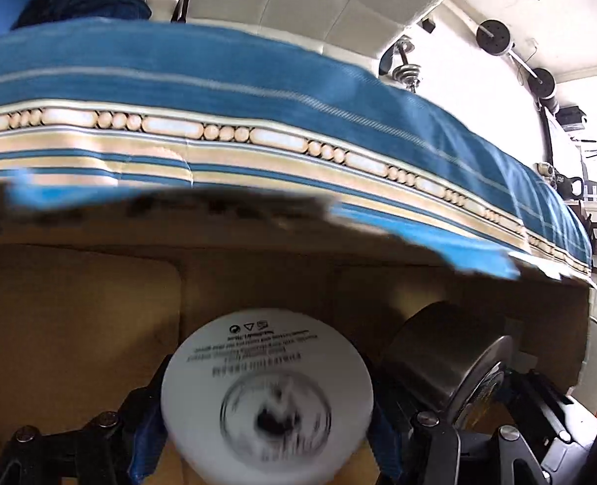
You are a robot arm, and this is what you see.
how far is the point at <173, 306> from the point at <222, 312> in real life
=> 2.2 cm
how far is the point at <132, 464> from the point at <90, 338> in real life
A: 6.9 cm B: 11.5 cm C: 19.0 cm
=> A
how far is the point at <112, 72> from the point at <440, 316> in real life
A: 19.2 cm B: 41.6 cm
=> A
